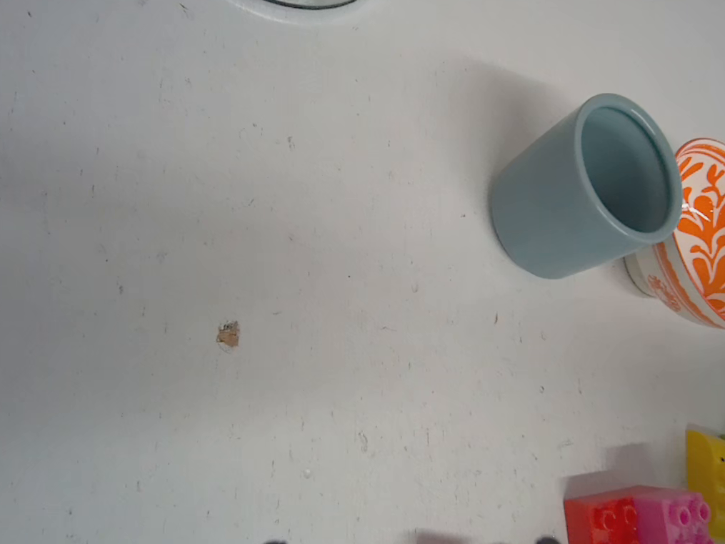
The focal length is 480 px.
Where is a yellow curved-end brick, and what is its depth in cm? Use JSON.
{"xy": [718, 475], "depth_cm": 30.4}
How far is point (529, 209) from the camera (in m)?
0.26
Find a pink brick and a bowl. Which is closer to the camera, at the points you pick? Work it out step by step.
Pink brick: pixel (676, 543), depth ≈ 25.0 cm
Bowl: pixel (718, 272), depth ≈ 33.8 cm
Compare the depths: 25.0 < 33.8
Closer: pink brick
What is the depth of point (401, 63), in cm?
29.3
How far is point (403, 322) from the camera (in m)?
0.25
